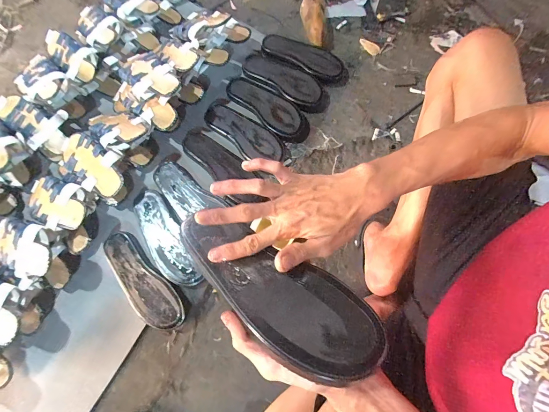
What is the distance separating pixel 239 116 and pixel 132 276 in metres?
0.479

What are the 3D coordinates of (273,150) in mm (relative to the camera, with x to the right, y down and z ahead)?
(-3, -145, 723)

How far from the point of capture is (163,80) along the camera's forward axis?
669 millimetres

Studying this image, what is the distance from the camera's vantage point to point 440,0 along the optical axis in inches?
35.14

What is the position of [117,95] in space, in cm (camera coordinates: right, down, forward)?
(-44.9, -31.6, 79.9)

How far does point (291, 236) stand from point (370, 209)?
96 mm

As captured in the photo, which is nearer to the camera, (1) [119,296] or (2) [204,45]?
(1) [119,296]

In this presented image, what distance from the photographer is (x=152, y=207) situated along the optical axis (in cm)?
66.3

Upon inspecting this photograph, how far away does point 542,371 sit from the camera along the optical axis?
0.220 meters

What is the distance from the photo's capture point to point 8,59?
36.26 inches

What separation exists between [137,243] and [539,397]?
2.211 ft

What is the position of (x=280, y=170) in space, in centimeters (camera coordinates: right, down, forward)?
(0.7, -4.2, 33.3)

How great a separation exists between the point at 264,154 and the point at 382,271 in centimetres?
39.6

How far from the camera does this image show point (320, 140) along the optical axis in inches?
30.03

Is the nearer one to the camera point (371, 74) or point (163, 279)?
point (163, 279)

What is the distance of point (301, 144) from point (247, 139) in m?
0.148

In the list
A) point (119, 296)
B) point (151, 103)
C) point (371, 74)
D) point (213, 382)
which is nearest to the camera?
point (213, 382)

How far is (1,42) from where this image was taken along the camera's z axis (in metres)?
0.937

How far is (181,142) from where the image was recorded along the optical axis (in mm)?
744

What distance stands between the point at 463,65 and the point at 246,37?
1.942 ft

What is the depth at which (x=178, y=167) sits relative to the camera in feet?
2.295

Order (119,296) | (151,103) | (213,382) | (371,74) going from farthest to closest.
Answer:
(371,74)
(151,103)
(119,296)
(213,382)
